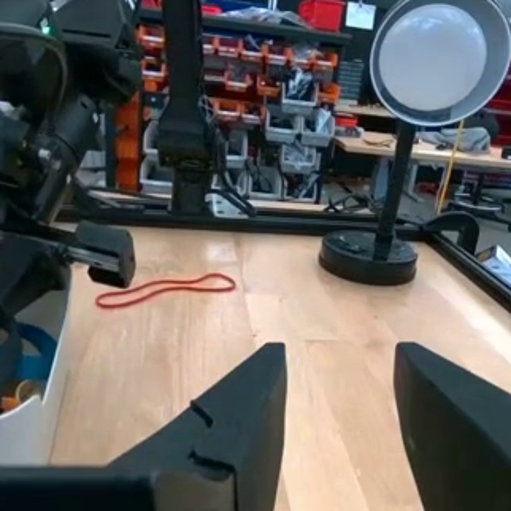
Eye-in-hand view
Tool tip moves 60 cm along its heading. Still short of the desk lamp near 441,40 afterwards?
Nope
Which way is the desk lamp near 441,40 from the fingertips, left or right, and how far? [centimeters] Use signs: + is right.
12.4
